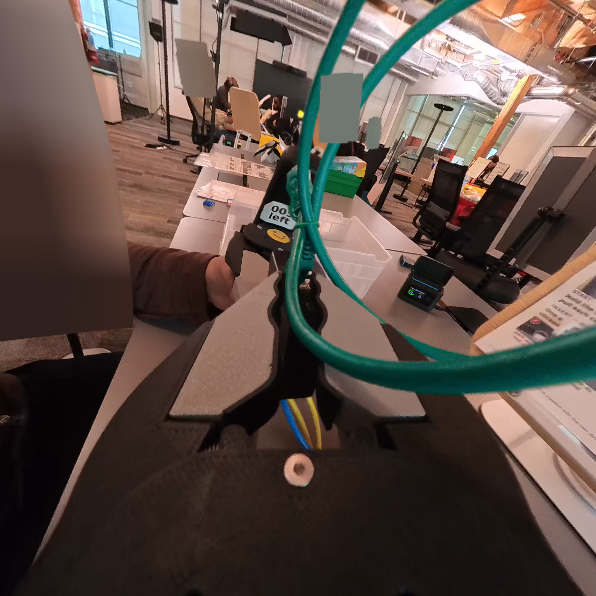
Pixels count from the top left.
Question: Can you tell how far the point at column 505, row 320 is from the camera?
[A] 1.0 ft
[B] 2.5 ft
[C] 1.6 ft
Answer: [A] 1.0 ft

Question: Is the point at column 299, row 197 nearer the camera than the point at column 233, row 185 is?
[A] No
[B] Yes
Answer: [B] Yes

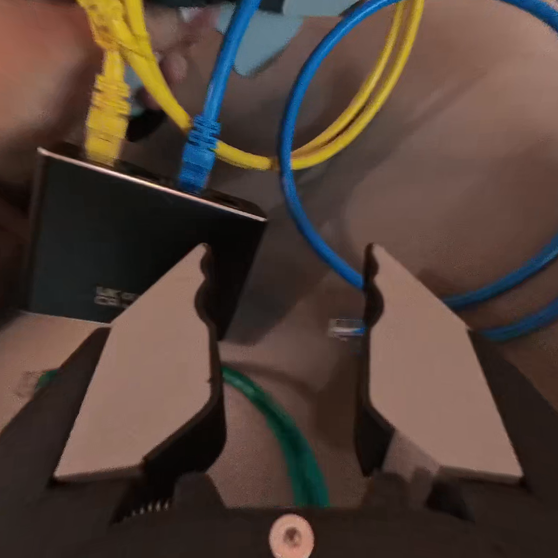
Question: Can you tell how far the point at column 305, row 358 is from the camera?
[A] 0.6 ft
[B] 1.0 ft
[C] 0.3 ft
Answer: [A] 0.6 ft

Question: Is the point at column 523, row 486 nearer the camera than the point at column 185, row 227 is?
[A] Yes
[B] No
Answer: [A] Yes

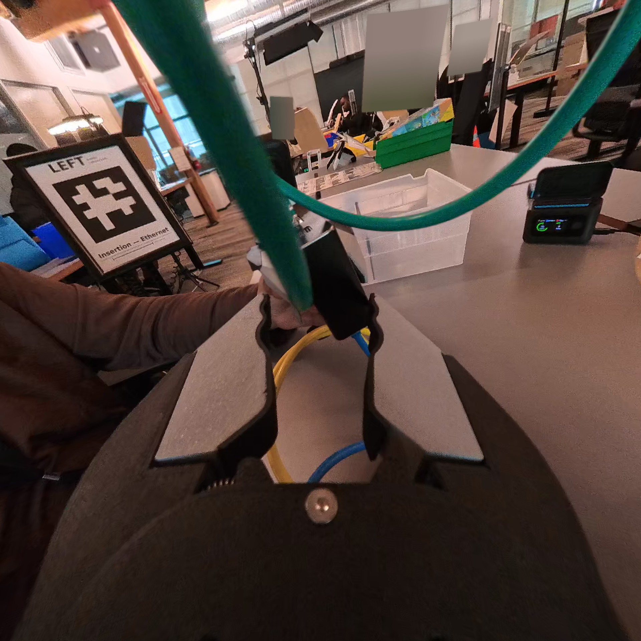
Question: Can you tell how far the point at column 184, row 273 is from the camera?
[A] 6.9 ft
[B] 30.8 ft
[C] 11.3 ft
[D] 18.7 ft
Answer: [A] 6.9 ft

Question: Is the point at column 287, row 9 nearer the camera than the point at column 459, row 161 is?
[A] No
[B] Yes
Answer: [A] No

